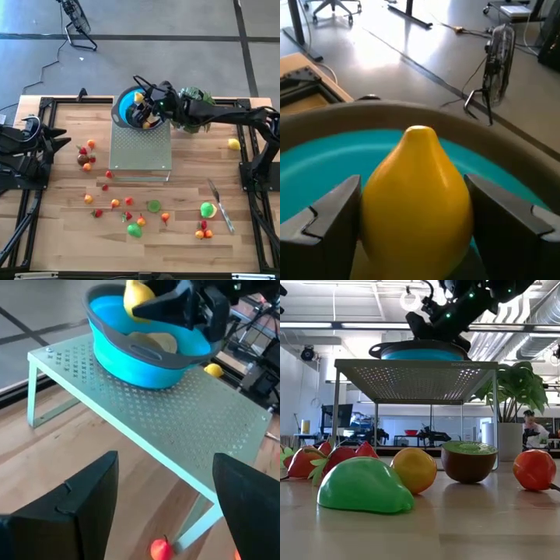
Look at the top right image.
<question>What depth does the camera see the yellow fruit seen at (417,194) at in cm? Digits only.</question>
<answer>8</answer>
